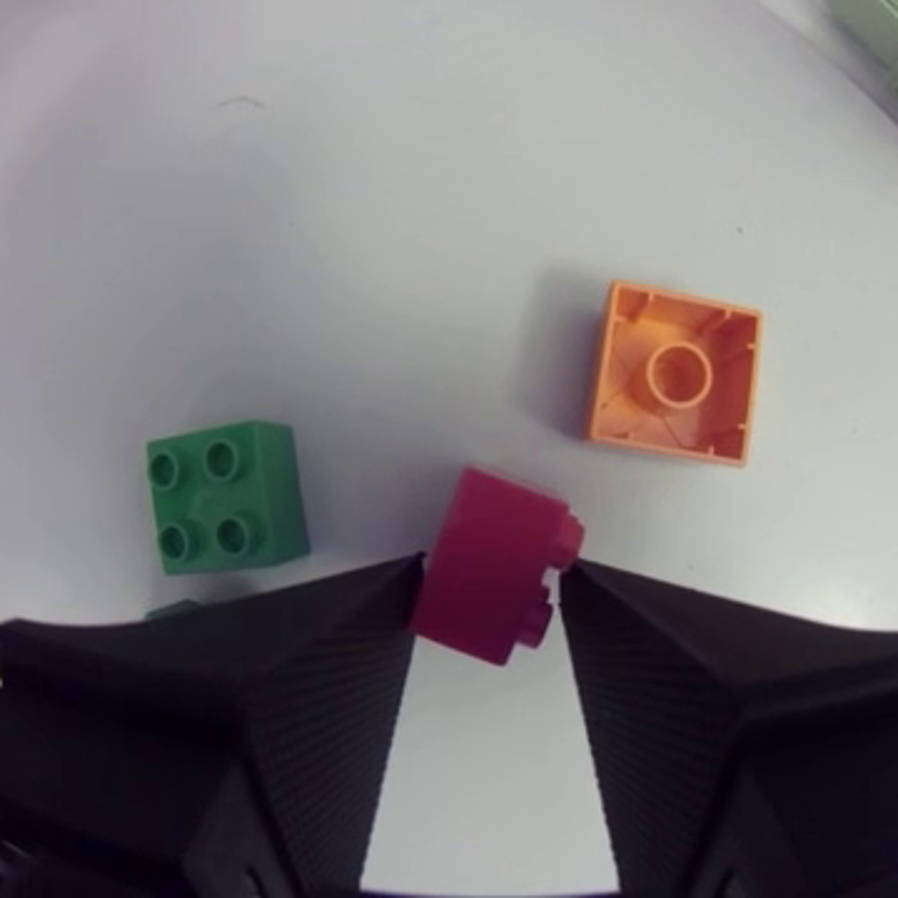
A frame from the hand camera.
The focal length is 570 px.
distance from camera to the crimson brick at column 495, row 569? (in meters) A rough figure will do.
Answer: The depth of the crimson brick at column 495, row 569 is 0.10 meters.
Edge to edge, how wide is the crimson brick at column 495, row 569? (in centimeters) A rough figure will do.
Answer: The physical width of the crimson brick at column 495, row 569 comes out to 2 centimeters.
